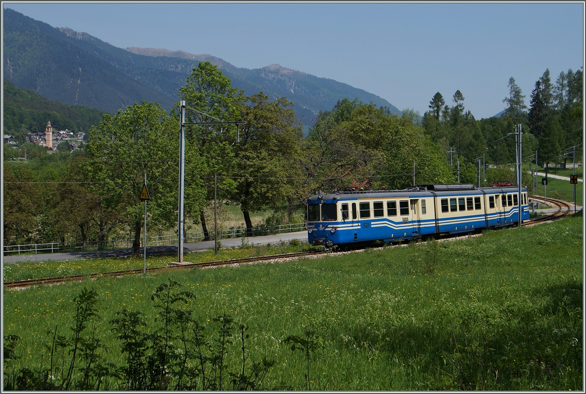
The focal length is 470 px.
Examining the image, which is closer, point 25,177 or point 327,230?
point 327,230

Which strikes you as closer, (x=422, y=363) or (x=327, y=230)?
(x=422, y=363)

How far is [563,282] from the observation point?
12336mm

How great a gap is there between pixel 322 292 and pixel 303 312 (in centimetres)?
244

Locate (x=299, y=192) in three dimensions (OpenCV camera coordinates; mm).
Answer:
(570, -388, 44000)

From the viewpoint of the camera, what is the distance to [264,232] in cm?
4469

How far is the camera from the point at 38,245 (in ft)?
134

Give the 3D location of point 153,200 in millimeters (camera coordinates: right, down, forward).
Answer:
(-8189, 215, 27656)

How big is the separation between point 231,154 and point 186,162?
7.65 m

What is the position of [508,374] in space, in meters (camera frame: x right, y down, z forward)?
(2.68, 2.20, 5.85)

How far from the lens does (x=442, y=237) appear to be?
32.9 m

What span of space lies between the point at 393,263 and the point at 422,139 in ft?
169

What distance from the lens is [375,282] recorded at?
14.1 metres

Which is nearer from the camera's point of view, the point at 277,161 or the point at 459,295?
the point at 459,295

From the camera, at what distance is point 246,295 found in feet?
39.0

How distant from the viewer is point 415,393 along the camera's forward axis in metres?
4.62

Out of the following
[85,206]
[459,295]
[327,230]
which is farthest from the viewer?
[85,206]

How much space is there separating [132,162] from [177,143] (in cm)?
303

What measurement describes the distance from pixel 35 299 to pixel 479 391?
10669mm

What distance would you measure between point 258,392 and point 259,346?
2976mm

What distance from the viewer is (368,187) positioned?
46375 mm

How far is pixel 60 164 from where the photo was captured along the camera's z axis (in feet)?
255

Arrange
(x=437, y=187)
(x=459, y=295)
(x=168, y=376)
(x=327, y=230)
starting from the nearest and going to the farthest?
(x=168, y=376)
(x=459, y=295)
(x=327, y=230)
(x=437, y=187)
